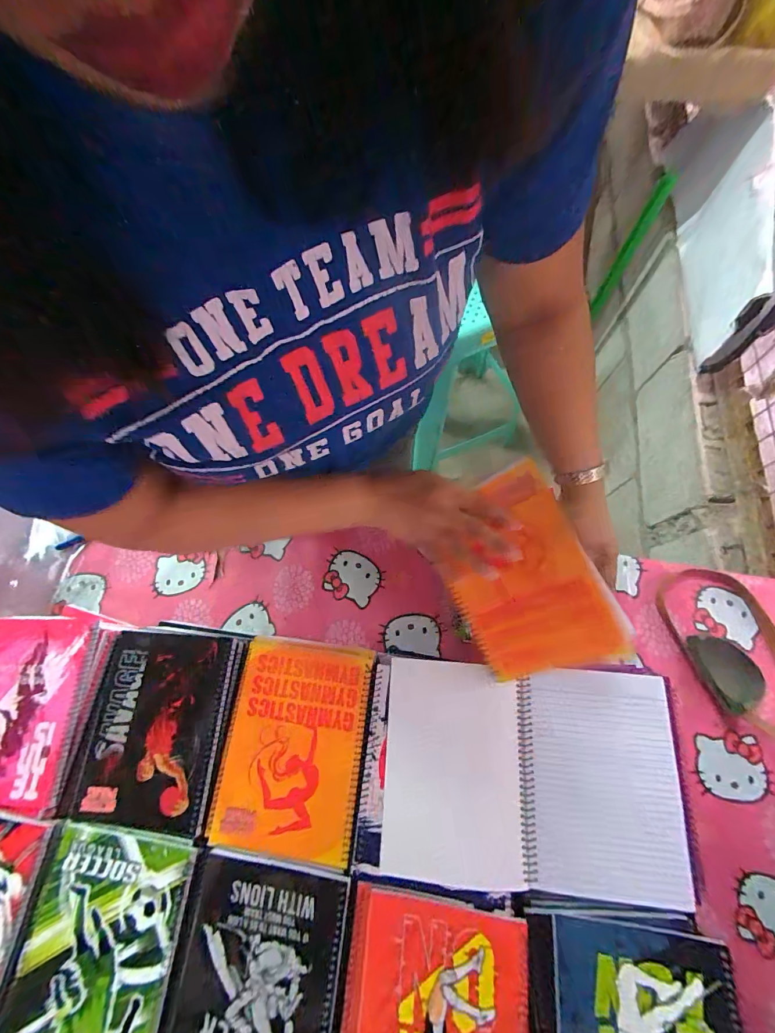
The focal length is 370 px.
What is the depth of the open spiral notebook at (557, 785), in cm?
38.7
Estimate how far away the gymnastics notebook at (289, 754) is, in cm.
41.4
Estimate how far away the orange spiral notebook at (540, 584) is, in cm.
39.0
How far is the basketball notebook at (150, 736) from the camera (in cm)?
43.4
